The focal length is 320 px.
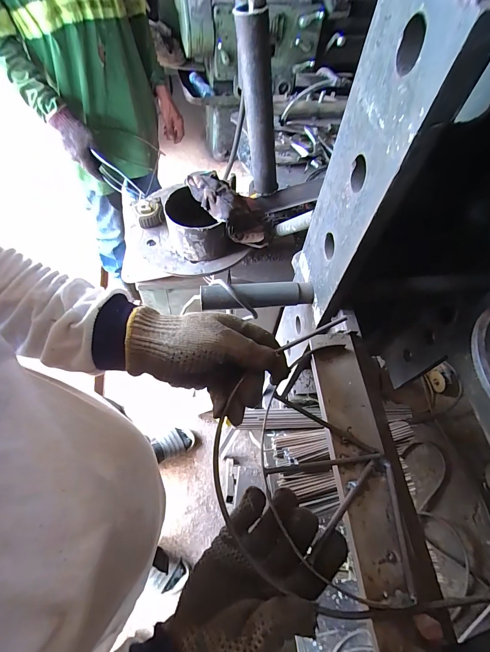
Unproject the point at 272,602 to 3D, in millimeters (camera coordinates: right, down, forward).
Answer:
(21, 216, 246)

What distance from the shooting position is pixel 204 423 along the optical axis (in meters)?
1.24

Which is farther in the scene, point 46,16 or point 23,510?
point 46,16

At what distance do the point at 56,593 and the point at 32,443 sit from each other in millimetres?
98

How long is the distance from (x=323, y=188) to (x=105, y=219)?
1.01m

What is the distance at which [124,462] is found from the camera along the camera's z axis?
0.931 feet

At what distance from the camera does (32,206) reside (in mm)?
1149

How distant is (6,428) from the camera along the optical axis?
0.22 metres

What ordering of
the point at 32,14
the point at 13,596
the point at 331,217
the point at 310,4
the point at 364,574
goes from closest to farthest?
the point at 13,596 < the point at 364,574 < the point at 331,217 < the point at 32,14 < the point at 310,4

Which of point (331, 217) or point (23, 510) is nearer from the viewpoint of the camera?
point (23, 510)

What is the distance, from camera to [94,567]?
23.1 centimetres

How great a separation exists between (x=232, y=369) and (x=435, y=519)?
1.24 m

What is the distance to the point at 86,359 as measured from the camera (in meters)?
0.30

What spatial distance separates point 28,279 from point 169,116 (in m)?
0.94

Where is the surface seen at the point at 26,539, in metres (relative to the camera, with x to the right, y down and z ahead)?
(-0.141, 0.138, 0.204)

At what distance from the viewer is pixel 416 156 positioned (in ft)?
0.74

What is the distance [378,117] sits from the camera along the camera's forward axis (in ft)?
0.84

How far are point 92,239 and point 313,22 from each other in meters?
1.61

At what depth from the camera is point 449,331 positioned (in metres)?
0.60

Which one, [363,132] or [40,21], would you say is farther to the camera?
[40,21]

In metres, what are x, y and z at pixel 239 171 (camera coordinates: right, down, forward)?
(-0.038, -1.063, 2.171)

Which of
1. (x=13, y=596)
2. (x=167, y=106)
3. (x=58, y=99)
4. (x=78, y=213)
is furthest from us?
(x=78, y=213)

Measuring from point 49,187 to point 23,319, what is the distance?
102.1 centimetres
